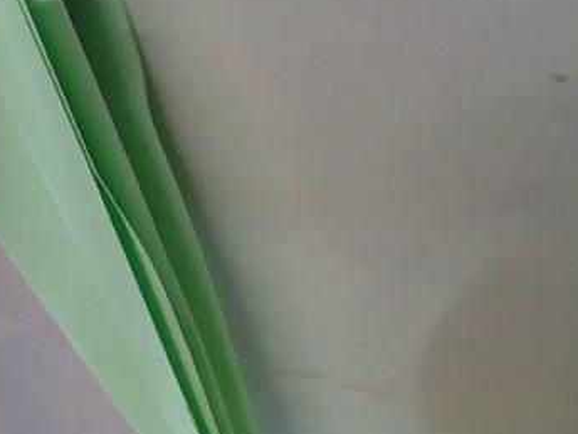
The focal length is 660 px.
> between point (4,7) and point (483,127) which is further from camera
point (4,7)
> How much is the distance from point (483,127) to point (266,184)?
about 30 mm
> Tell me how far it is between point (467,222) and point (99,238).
about 61 mm
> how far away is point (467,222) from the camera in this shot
about 66 mm
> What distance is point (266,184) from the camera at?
about 84 mm
